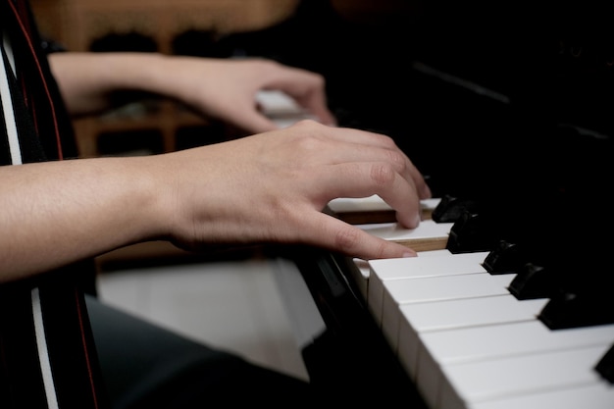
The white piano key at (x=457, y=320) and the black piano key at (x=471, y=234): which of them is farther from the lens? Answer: black piano key
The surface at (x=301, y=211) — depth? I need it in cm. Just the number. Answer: 40.4
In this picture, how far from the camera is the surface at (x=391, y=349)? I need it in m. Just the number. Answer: 0.370
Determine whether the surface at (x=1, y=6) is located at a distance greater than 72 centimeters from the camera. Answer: no
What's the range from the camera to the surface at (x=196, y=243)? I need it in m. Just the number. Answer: 0.415
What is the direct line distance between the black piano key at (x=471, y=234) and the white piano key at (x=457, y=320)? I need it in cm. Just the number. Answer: 6.6
